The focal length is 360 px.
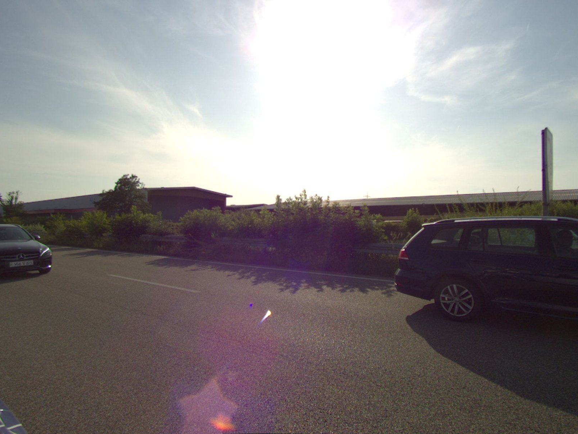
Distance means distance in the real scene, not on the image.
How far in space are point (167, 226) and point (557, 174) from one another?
15460mm

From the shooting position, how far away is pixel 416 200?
71.3 m

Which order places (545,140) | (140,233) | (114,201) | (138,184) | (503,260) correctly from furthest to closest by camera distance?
(138,184)
(114,201)
(140,233)
(545,140)
(503,260)

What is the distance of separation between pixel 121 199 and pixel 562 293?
66.0m

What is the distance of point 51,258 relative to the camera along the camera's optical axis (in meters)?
15.3

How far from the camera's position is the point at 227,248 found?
45.6 ft

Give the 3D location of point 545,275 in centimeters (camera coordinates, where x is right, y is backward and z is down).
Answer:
(315, -460, 70)

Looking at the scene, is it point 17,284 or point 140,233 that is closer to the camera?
point 17,284

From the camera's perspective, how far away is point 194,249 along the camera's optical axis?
14979mm

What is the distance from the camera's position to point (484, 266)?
5.00 meters

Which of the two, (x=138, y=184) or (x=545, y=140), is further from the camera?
(x=138, y=184)

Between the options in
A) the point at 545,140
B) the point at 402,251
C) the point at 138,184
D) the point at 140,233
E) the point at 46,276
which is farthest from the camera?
the point at 138,184

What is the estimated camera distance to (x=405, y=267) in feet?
18.5

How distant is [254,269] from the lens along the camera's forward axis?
10867 millimetres

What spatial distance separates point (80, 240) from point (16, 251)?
542 inches

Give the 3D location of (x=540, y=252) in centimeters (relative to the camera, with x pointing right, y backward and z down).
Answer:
(345, -514, 47)

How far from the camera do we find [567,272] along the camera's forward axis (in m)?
4.50

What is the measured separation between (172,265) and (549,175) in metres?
10.7

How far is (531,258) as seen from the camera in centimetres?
484

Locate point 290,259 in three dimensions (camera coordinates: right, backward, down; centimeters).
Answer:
(5, -1146, 131)

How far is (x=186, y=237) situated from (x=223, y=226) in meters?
2.37

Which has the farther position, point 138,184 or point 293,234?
point 138,184

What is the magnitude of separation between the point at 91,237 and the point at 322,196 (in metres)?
16.1
